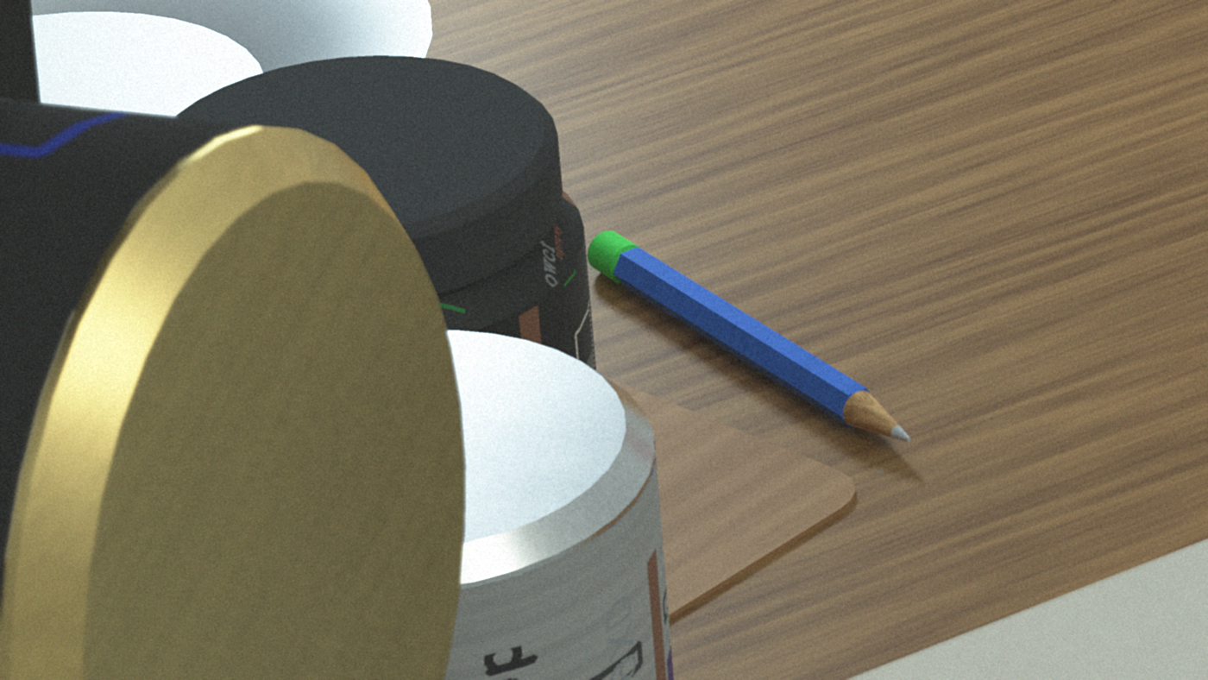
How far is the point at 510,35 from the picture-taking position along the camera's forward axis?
45.93 inches

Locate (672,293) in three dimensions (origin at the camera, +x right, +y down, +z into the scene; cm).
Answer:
(1.3, -0.9, 104.3)

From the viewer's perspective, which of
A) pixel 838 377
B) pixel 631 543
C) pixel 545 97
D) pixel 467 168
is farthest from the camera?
pixel 545 97

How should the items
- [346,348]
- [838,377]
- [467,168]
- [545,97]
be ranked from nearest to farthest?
[346,348] → [467,168] → [838,377] → [545,97]

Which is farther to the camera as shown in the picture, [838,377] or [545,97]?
[545,97]

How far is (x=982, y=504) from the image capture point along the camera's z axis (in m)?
0.977

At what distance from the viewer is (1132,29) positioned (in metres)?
1.146

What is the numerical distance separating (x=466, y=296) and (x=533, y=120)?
37 mm

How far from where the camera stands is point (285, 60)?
3.761 ft

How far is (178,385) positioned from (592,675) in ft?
1.200

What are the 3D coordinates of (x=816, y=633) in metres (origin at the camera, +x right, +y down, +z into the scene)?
(0.037, 0.052, 0.942)

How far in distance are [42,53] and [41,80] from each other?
0.014 meters

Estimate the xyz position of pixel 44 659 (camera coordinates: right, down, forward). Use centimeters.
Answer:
(-4.2, 2.4, 40.7)

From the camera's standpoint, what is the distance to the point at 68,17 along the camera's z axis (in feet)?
3.870

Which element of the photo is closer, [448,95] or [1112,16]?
[448,95]

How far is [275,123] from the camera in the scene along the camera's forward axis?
2.977 ft

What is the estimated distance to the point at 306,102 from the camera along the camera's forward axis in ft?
2.998

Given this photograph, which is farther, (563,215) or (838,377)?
(838,377)

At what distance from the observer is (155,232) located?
0.417 metres

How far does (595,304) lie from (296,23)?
0.134m

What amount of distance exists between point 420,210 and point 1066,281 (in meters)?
0.212

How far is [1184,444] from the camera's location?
0.990m

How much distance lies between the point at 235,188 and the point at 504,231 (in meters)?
0.456
